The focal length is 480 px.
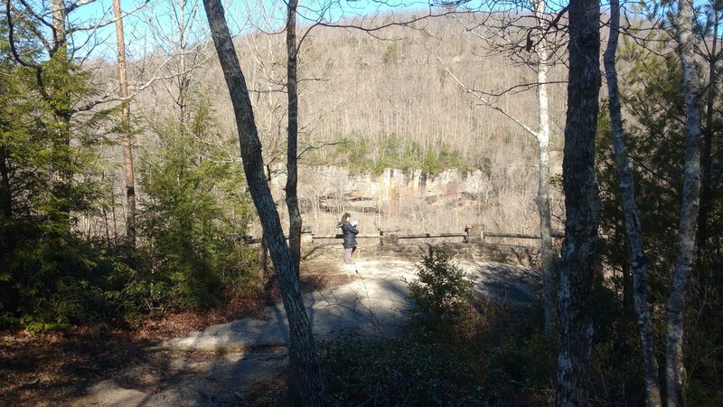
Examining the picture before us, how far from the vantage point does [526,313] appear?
11.5 m

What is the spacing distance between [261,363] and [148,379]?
1.83 meters

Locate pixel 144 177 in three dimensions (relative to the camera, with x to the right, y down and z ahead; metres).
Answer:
(-5.05, -0.60, 11.27)

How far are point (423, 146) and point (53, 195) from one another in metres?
41.8

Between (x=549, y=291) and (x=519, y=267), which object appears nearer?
(x=549, y=291)

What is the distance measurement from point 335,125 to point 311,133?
33262mm

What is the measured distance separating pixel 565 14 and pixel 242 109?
3447mm

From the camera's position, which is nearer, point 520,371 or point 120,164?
point 520,371

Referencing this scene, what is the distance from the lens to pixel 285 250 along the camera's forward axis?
512 centimetres

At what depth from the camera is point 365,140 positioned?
4834cm

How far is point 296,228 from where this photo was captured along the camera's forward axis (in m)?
6.52

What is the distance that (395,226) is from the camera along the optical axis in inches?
1321

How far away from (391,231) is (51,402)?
41.6 ft

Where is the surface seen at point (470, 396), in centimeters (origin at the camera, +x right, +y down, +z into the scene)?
(128, 226, 568)

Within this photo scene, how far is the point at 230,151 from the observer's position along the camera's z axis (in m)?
13.5

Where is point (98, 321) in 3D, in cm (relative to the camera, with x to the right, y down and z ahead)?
(-502, 225, 927)

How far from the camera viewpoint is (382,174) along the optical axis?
143ft

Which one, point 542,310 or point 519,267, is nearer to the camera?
point 542,310

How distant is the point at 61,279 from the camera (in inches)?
350

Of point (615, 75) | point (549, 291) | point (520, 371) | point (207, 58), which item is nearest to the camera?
point (615, 75)

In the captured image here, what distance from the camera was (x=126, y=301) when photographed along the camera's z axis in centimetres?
985

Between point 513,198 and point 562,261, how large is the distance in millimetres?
32439

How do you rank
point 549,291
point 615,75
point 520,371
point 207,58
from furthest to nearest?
point 207,58, point 549,291, point 520,371, point 615,75
